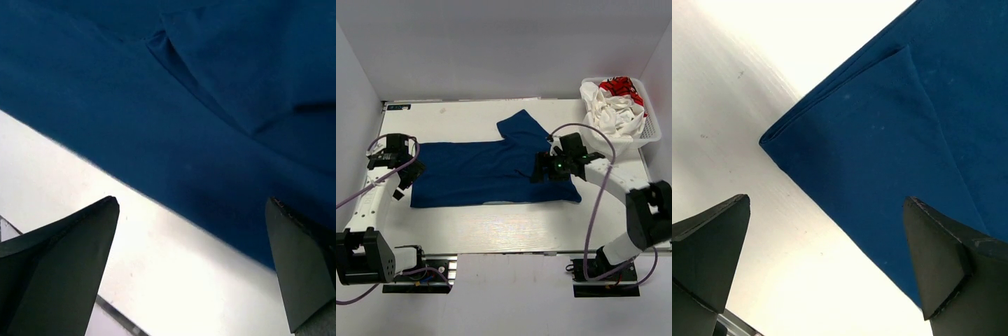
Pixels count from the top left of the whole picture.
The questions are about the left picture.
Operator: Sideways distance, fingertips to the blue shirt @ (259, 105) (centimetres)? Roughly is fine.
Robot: Right 4 centimetres.
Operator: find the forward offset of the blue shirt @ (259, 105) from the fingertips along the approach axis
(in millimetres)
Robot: 59 millimetres.
